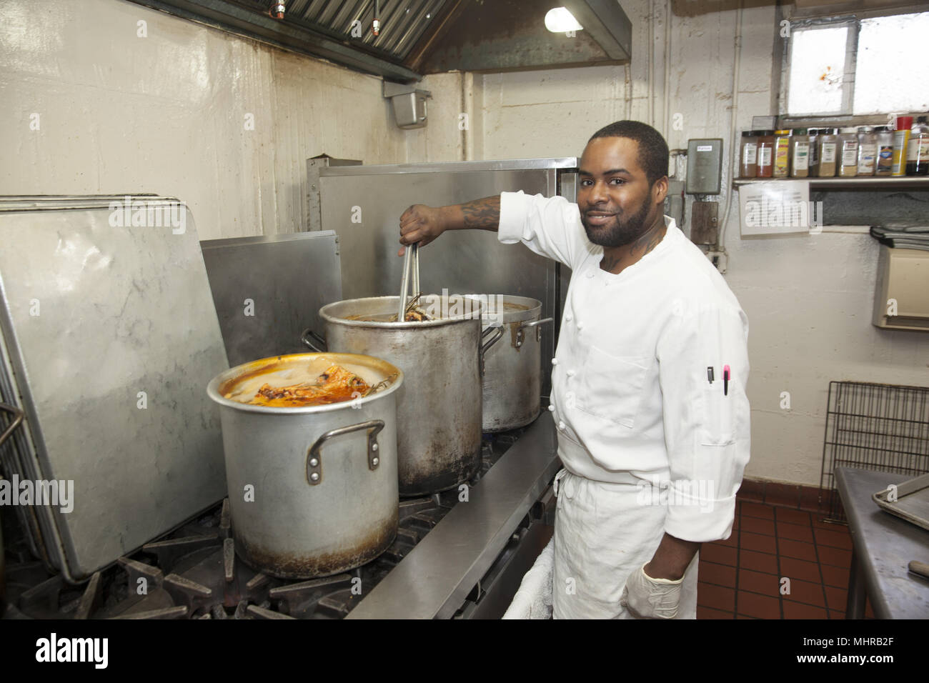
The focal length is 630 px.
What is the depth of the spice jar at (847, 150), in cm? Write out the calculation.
Endpoints: (849, 128), (847, 177)
True size ≈ 25.7 cm
Size in the image = √((849 − 847)² + (177 − 128)²) = 49 px
Distance from the camera = focal length × true size / size in the image = 630 × 25.7 / 49 = 330.4 cm
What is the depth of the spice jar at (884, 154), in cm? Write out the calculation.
Endpoints: (885, 127), (883, 176)
True size ≈ 25.1 cm
Size in the image = √((885 − 883)² + (176 − 127)²) = 49 px
Distance from the camera = focal length × true size / size in the image = 630 × 25.1 / 49 = 322.7 cm
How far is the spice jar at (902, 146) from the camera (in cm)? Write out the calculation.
Endpoints: (904, 115), (895, 176)
True size ≈ 31.2 cm
Size in the image = √((904 − 895)² + (176 − 115)²) = 62 px
Distance from the camera = focal length × true size / size in the image = 630 × 31.2 / 62 = 317.0 cm
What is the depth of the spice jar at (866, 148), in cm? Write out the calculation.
Endpoints: (868, 126), (866, 176)
True size ≈ 25.9 cm
Size in the image = √((868 − 866)² + (176 − 126)²) = 50 px
Distance from the camera = focal length × true size / size in the image = 630 × 25.9 / 50 = 326.3 cm
